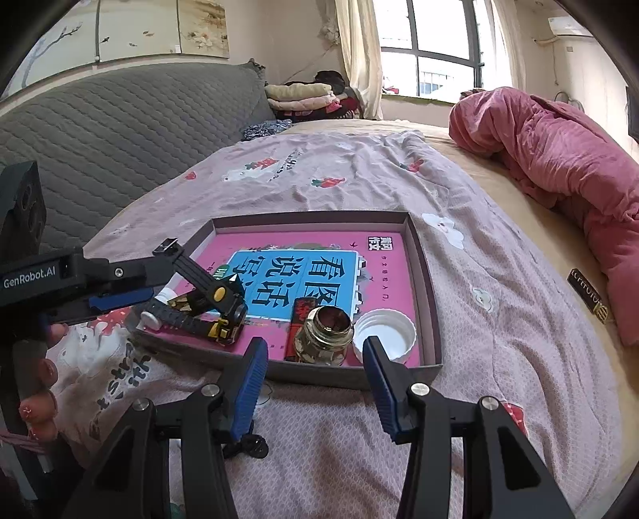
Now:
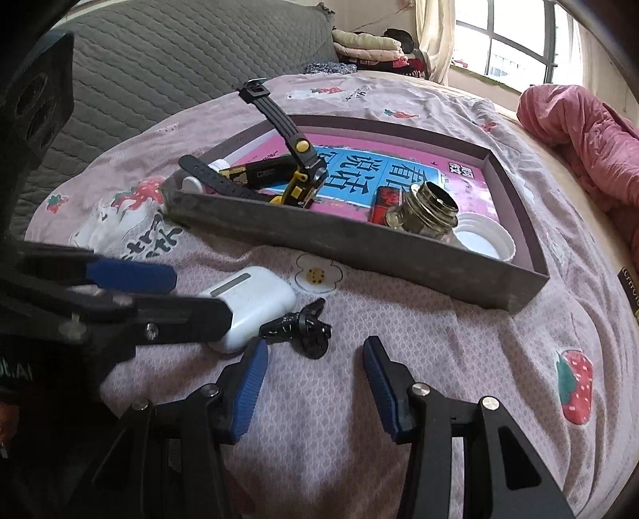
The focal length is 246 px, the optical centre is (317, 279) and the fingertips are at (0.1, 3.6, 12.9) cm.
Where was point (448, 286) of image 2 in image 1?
[355, 385]
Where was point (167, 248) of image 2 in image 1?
[143, 375]
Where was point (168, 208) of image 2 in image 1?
[135, 338]
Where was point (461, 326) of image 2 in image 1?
[369, 413]
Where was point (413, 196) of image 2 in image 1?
[306, 329]
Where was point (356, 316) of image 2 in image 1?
[285, 420]
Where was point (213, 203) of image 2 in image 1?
[166, 343]
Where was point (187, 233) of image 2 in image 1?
[155, 360]
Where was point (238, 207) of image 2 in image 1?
[185, 348]
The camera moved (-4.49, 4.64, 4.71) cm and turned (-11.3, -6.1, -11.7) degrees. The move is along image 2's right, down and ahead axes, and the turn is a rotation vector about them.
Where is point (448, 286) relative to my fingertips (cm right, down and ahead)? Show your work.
Same point in image 1: (355, 385)
Lens distortion: too large to triangulate
Depth: about 13.0 cm
Right of the camera: about 7.7 cm
Down from the camera: about 0.4 cm
Offset = (right, down, depth) - fingertips = (7.7, 0.4, 13.0) - (0.1, 3.6, 12.9) = (7.6, -3.2, 0.1) cm
If I closed now, would that point be between the fingertips? no
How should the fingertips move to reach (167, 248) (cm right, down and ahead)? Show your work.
Same point in image 1: (143, 375)
Lens distortion: too large to triangulate
Depth: about 17.0 cm
Right of the camera: about -12.0 cm
Down from the camera: about -2.5 cm
Offset = (right, down, depth) - fingertips = (-12.0, -2.5, 17.0) - (0.1, 3.6, 12.9) = (-12.1, -6.1, 4.1) cm
If I closed now, would that point be between the fingertips? no
